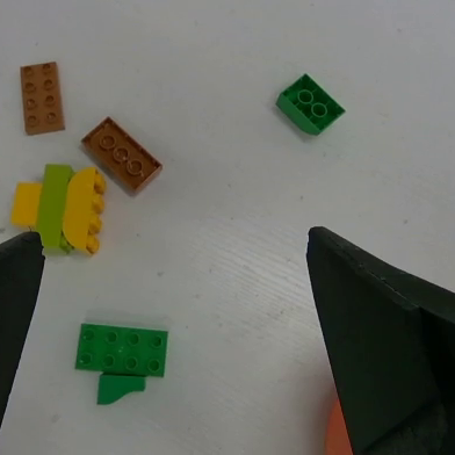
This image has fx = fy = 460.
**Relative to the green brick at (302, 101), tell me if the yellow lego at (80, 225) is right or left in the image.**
left

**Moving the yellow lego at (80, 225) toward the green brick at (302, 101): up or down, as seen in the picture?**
up

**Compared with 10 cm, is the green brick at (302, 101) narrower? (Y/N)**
Y

